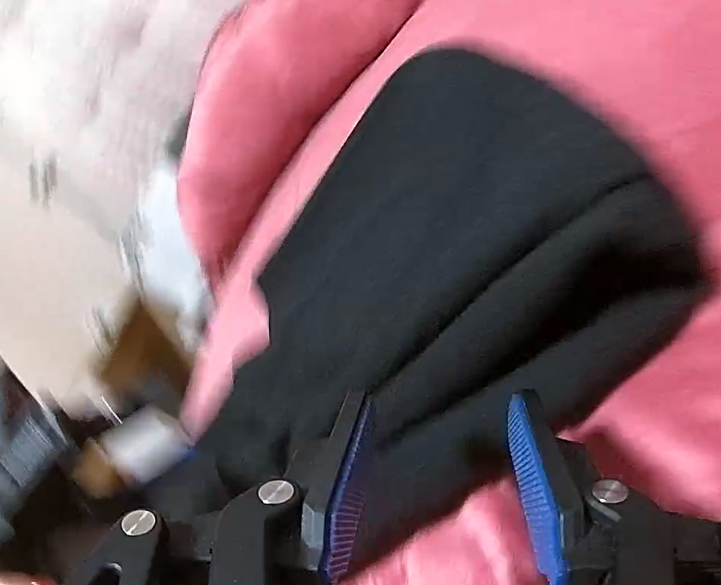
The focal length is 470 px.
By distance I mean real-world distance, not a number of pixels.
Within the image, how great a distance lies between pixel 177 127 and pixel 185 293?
29.24 inches

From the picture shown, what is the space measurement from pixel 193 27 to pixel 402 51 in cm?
126.1

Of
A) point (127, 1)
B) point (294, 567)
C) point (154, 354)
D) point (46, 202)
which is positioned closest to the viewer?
point (294, 567)

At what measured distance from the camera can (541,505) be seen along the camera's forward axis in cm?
7.8

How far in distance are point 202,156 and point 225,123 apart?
102 millimetres

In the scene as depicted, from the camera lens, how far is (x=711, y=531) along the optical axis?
0.059 metres

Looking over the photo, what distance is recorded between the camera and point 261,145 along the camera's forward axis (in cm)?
105.5

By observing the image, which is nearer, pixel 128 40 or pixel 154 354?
pixel 128 40

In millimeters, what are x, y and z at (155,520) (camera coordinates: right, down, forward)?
(-41, 43, 76)

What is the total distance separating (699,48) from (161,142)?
1.972m

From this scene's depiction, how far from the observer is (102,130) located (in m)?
1.711

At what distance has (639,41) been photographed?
196mm

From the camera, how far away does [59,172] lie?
177.6 centimetres

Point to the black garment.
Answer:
(467, 230)

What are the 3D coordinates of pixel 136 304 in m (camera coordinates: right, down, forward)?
(-1.144, 0.072, 2.180)

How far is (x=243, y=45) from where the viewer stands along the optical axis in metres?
1.056

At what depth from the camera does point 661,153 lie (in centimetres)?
15.5

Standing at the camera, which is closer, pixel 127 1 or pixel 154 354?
pixel 127 1
